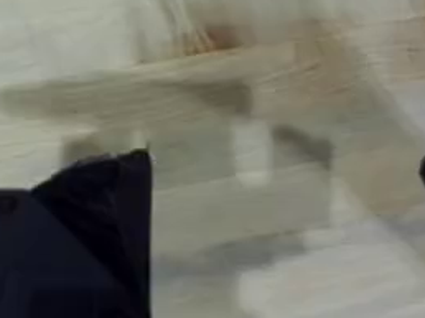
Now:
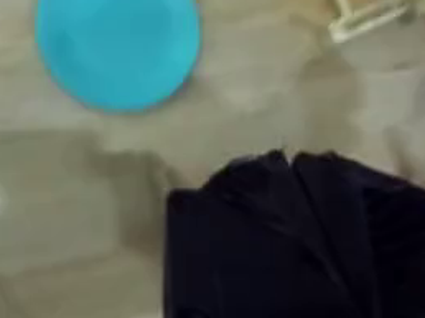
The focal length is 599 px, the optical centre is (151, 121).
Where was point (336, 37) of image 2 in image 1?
out of view
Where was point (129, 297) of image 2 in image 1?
[143, 112]
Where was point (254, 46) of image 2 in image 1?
out of view
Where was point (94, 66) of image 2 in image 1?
out of view
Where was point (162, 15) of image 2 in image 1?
out of view
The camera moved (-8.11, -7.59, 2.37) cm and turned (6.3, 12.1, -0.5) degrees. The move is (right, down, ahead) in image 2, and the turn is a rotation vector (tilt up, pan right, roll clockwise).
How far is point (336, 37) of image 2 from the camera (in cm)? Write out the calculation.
Same point in image 1: out of view, so can't triangulate
Depth ≈ 44.7 cm
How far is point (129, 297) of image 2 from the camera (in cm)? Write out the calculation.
Same point in image 1: (143, 112)
Lens distortion: small
Without the rotation = (143, 112) rotated by (-6.3, -12.1, 0.5) degrees = (14, 178)
Parallax in y = 178 − 297 = -119 px
Pixels from centre = 178 − 121 = 57 px
Depth = (focal length × move down − pixels from centre × move ahead) ÷ parallax = (599 × (-7.59) − 57 × 2.37) ÷ (-119) = (-4546.41 − 135.09) ÷ (-119) = -4681.5 ÷ (-119) = 39.3 cm
